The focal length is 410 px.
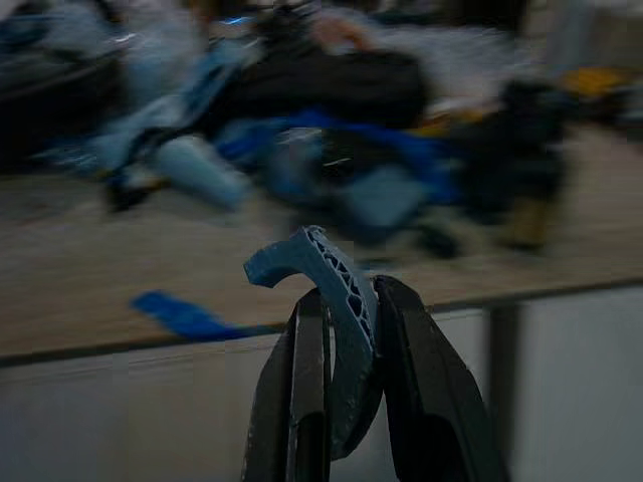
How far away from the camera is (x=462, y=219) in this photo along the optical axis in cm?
29.1

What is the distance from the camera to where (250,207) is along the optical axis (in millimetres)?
329

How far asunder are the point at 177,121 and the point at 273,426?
13.01 inches

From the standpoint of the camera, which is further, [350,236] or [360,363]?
[350,236]

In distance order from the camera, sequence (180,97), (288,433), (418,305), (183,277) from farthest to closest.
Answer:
(180,97) > (183,277) > (418,305) > (288,433)

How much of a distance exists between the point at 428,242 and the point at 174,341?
0.566ft

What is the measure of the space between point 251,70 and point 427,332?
352 mm

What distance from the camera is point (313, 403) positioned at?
0.219 ft

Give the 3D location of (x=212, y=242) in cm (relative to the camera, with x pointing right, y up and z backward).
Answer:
(-7.8, -0.6, -29.2)

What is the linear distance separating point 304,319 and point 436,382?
0.028m

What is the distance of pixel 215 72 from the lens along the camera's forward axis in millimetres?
368

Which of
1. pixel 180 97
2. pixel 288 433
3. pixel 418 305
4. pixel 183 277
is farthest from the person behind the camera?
pixel 180 97

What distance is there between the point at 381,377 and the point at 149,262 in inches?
9.06

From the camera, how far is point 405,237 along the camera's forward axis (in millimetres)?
285

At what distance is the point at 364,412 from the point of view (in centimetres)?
8.3

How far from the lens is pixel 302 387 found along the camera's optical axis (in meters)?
0.069

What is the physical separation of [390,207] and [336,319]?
0.200m

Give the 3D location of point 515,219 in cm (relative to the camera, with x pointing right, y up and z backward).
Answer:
(13.2, 1.0, -27.8)

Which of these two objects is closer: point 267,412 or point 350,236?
point 267,412

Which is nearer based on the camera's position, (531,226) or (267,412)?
(267,412)

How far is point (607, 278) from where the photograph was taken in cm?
25.4

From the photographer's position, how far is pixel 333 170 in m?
0.287

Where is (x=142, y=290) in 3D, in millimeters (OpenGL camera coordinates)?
(-111, -35, -253)
